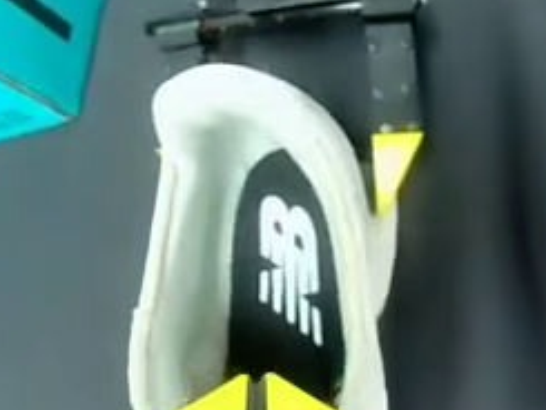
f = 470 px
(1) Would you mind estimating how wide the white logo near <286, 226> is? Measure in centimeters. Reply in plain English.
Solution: The width across the white logo near <286, 226> works out to 2.3 cm.
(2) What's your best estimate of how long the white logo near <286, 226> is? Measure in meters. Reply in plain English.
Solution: A ruler laid along the white logo near <286, 226> would read about 0.050 m.
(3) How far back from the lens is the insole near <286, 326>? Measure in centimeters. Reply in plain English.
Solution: Measured from the camera, the insole near <286, 326> is 18.7 cm away.
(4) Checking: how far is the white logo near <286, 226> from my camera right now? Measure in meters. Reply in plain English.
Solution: The white logo near <286, 226> lies at roughly 0.197 m from the camera.
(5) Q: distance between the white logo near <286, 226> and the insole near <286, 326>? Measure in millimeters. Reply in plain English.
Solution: distance from the white logo near <286, 226> to the insole near <286, 326> is roughly 42 mm
